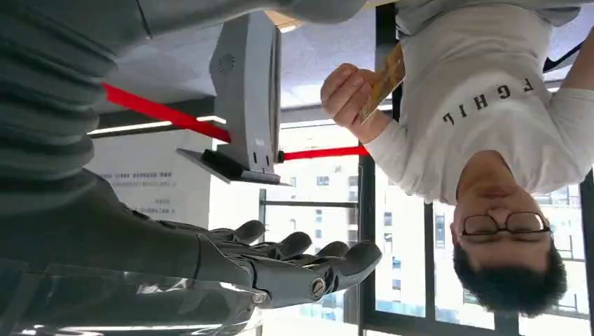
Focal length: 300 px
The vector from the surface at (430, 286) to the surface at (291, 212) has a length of 1.64 meters.
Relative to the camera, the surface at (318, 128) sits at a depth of 3.75 meters.
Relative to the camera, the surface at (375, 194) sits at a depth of 3.15 meters.
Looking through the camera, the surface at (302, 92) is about 3.03 meters away.
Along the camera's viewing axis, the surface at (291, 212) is 3.61 meters out.
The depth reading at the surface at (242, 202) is 3.38 meters.
